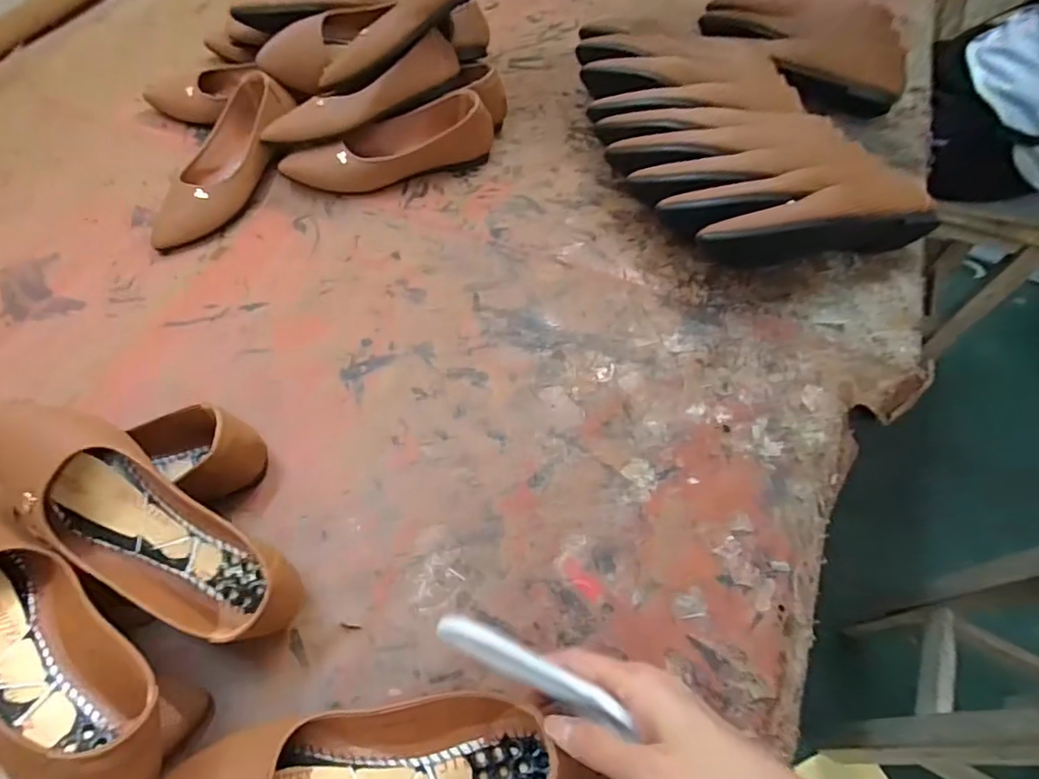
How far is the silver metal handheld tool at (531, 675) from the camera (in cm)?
30.2
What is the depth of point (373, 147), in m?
0.600
